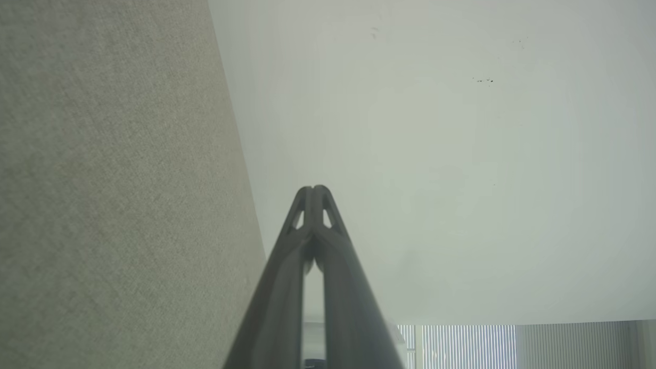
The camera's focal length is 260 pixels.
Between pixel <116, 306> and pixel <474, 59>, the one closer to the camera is pixel <116, 306>.
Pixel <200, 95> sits 25.3 centimetres from the camera.
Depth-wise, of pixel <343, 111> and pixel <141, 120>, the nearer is pixel <141, 120>.
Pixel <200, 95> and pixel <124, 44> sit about 10.1 centimetres from each other.
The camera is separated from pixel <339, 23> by 48.6 centimetres.
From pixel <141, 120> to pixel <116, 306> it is 12.0 centimetres.
